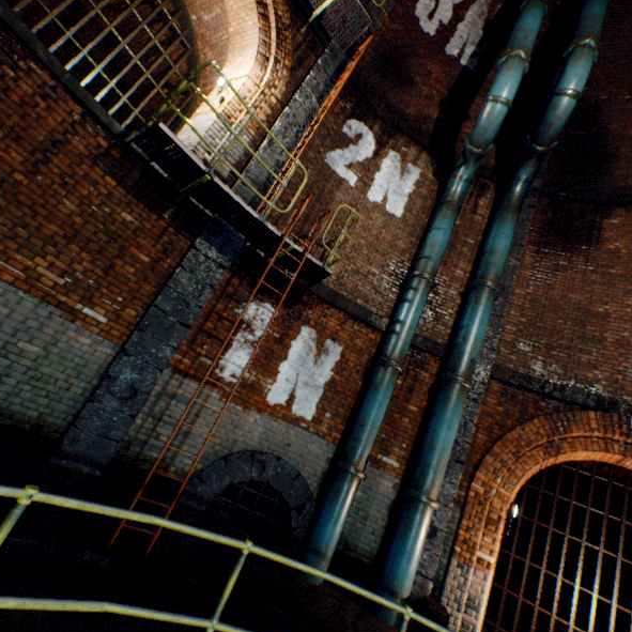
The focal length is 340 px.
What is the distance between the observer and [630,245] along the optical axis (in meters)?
7.24

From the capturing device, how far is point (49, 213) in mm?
4580

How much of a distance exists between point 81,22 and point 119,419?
24.4ft

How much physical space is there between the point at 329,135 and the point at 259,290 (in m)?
3.97

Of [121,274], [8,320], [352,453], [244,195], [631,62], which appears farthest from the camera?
[631,62]

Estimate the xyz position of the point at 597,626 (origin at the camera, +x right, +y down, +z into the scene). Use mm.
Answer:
(12123, 13360, 14163)

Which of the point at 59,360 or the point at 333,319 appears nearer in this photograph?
the point at 59,360

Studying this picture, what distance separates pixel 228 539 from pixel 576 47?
31.4 ft

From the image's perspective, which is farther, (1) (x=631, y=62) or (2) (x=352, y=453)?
(1) (x=631, y=62)

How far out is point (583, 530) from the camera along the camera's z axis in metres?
7.21

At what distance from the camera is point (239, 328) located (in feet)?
20.4

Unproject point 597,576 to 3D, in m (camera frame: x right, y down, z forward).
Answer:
(5.79, 5.37, 6.78)

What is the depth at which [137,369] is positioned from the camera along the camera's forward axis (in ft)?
16.9

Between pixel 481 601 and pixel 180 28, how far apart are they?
13472 millimetres

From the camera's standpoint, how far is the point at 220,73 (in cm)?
491

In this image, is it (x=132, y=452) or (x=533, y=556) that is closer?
(x=132, y=452)

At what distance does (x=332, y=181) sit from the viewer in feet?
24.8

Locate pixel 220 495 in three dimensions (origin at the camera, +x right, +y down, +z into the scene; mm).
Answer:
(-1538, 2923, 5552)

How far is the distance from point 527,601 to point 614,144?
1083 centimetres

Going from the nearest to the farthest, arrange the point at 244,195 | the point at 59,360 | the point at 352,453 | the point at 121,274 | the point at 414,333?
the point at 59,360 → the point at 121,274 → the point at 352,453 → the point at 244,195 → the point at 414,333

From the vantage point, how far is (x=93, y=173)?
4.89 metres

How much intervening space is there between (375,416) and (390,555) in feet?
6.98

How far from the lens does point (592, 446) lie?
19.1 feet
